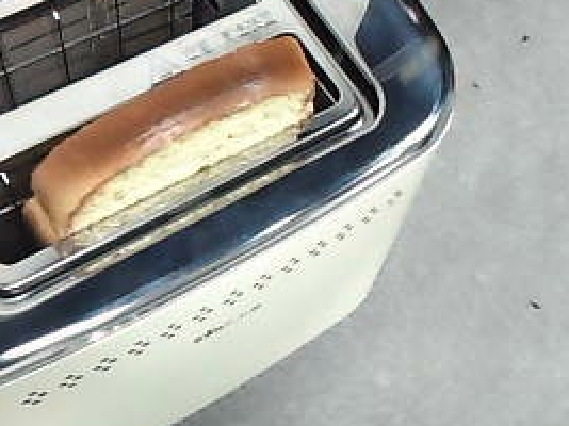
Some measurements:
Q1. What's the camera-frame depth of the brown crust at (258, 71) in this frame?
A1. 33.8 centimetres

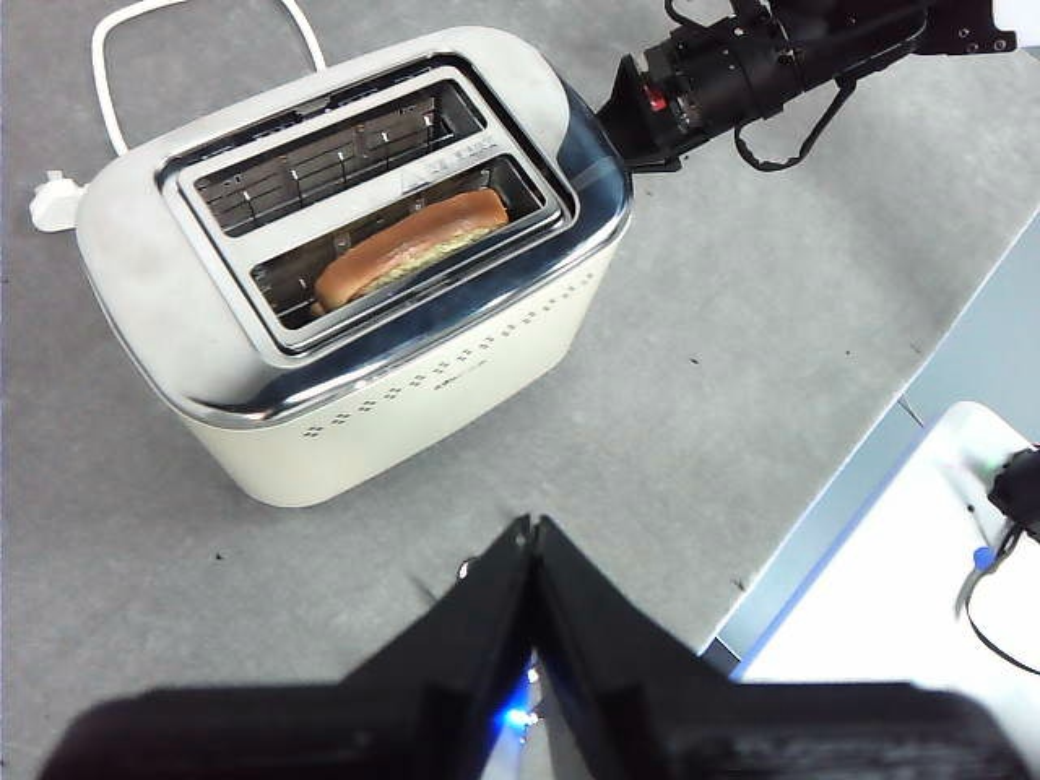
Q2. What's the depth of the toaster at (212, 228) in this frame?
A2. 32.9 centimetres

